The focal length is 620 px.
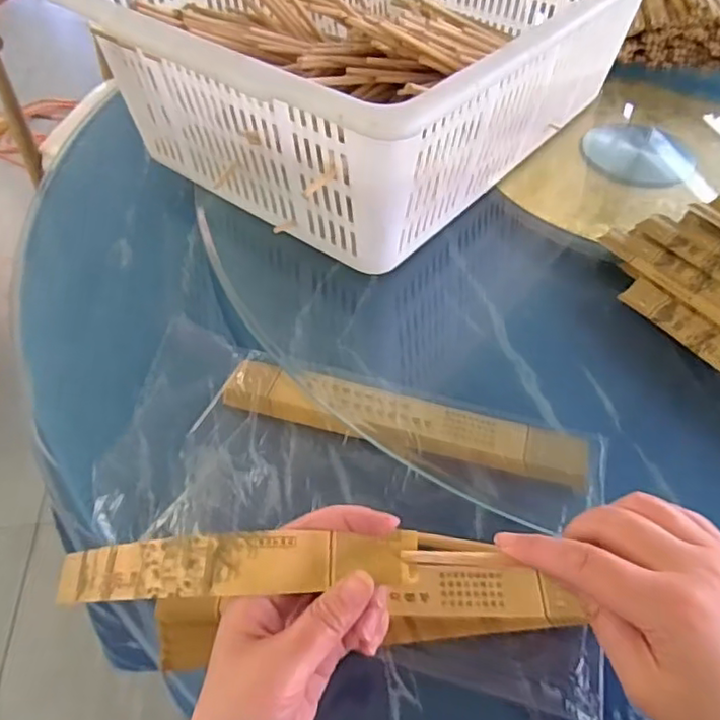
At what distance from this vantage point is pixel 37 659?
3.379 feet

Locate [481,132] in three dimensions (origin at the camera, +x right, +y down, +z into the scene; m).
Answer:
(0.098, -0.184, 0.490)

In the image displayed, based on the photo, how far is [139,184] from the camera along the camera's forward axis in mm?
654

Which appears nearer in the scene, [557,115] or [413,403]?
[413,403]

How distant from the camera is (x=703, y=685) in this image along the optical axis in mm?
262

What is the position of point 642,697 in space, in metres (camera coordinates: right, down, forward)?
(0.127, 0.151, 0.285)

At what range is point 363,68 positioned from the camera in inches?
20.30

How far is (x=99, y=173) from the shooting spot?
65.5 centimetres

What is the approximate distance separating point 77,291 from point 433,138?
1.074 feet

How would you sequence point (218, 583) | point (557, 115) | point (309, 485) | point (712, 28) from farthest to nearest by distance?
point (712, 28), point (557, 115), point (309, 485), point (218, 583)

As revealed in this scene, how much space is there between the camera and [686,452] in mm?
449

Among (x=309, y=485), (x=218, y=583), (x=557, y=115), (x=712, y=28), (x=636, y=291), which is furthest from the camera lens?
(x=712, y=28)

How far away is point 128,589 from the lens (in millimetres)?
352

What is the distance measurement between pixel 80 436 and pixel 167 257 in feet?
0.646

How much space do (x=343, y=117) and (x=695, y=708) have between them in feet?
1.130

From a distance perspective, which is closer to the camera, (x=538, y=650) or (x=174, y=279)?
(x=538, y=650)

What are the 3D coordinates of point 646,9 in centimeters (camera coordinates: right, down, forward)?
(34.9, -42.7, 72.8)

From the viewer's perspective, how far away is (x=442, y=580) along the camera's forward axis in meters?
0.378

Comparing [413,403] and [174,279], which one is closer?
[413,403]

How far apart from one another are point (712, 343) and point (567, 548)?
0.254 metres

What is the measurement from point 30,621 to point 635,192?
109.1 cm

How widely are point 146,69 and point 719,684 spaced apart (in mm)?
552

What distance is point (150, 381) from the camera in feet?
1.595
